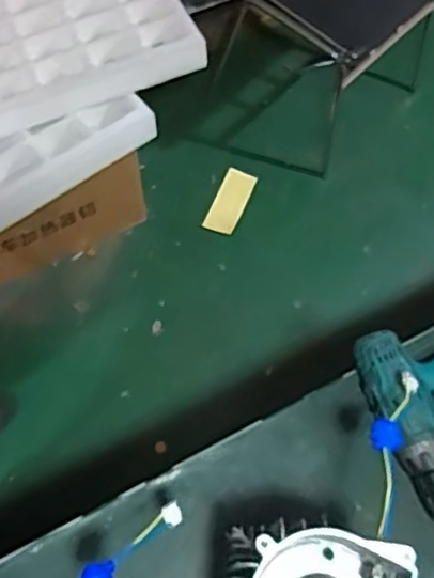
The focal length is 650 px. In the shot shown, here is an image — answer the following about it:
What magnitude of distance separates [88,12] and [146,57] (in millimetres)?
158

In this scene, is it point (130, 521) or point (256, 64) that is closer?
point (130, 521)

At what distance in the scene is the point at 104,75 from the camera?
1.145 metres

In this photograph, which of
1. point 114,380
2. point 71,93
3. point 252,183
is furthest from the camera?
point 252,183

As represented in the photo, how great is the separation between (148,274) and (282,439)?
89.6 cm

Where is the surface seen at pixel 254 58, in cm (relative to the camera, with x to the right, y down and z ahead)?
(11.0, -66.1, 182.0)

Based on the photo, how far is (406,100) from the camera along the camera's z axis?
5.882 feet

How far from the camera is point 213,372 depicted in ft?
4.908

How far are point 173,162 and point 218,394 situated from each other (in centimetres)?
60.5

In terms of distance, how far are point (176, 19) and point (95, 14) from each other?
0.156 meters

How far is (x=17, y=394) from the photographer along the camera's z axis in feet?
4.754

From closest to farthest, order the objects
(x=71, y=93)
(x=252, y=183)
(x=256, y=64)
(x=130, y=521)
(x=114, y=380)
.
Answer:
1. (x=130, y=521)
2. (x=71, y=93)
3. (x=114, y=380)
4. (x=252, y=183)
5. (x=256, y=64)

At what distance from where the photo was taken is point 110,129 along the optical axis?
1.147 metres

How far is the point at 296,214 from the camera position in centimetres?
162.5

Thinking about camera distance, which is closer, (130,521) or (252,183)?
(130,521)

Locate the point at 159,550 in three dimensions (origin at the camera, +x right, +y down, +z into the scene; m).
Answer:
(-0.056, 0.247, 0.655)

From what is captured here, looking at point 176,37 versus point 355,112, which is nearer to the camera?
point 176,37

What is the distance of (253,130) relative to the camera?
1721 mm

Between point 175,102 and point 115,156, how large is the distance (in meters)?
0.743

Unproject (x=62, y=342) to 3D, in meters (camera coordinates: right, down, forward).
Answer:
(-0.358, 0.121, 1.510)

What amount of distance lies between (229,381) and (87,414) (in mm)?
319

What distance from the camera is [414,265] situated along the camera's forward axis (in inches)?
60.80

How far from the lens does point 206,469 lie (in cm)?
69.2
